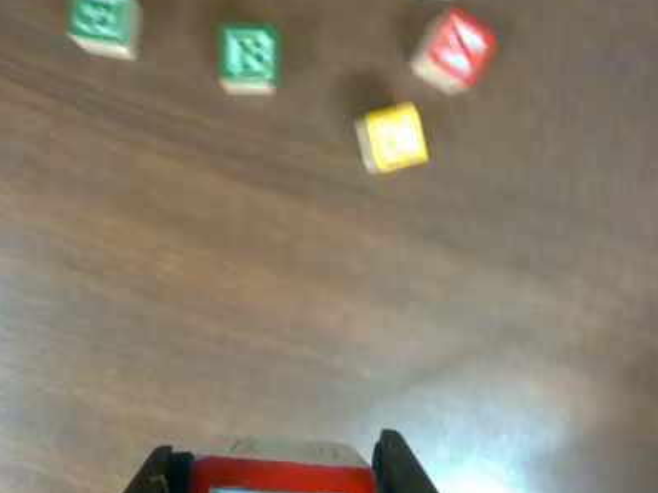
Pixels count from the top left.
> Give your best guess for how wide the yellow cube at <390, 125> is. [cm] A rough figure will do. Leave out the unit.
4
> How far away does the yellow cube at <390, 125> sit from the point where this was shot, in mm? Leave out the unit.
316
